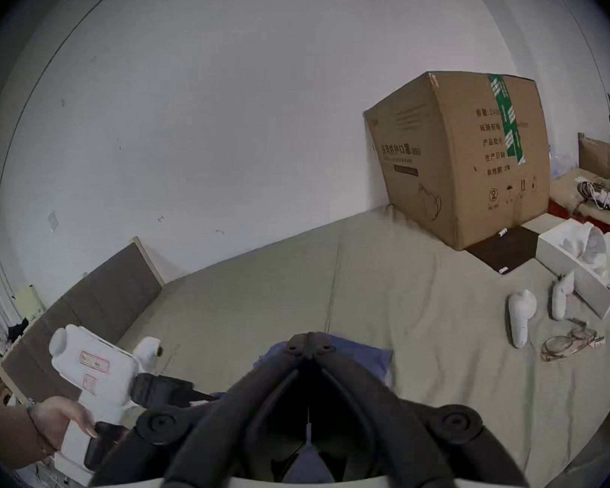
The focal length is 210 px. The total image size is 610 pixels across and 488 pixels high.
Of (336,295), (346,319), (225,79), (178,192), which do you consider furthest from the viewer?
(178,192)

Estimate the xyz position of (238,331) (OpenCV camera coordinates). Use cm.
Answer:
(-18.8, 24.6, 55.2)

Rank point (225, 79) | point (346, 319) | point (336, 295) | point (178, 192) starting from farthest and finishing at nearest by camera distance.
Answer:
point (178, 192), point (225, 79), point (336, 295), point (346, 319)

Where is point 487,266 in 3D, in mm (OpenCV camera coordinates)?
(467, 54, 412)

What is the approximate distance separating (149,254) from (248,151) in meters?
0.931

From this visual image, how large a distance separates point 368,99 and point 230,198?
870mm

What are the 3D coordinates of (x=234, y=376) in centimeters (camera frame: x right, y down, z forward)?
(-15.9, 29.7, 40.1)

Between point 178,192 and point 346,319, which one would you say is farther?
point 178,192

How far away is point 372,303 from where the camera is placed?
47.9 centimetres

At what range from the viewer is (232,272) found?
3.166 feet

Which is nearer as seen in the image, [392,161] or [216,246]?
[392,161]

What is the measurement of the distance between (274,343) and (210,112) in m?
1.073

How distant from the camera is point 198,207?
106.8 cm

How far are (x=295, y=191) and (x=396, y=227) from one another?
52.7 centimetres

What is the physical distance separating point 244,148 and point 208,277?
679 millimetres

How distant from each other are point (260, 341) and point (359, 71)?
121.2 cm

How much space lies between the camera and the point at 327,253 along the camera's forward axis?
79.8cm

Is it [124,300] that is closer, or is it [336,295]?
[336,295]

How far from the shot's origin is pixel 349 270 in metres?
0.640

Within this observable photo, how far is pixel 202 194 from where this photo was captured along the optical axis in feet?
3.420

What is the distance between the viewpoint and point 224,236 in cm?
113.7

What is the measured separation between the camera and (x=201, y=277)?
3.507ft

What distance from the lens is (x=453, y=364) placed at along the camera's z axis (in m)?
0.261
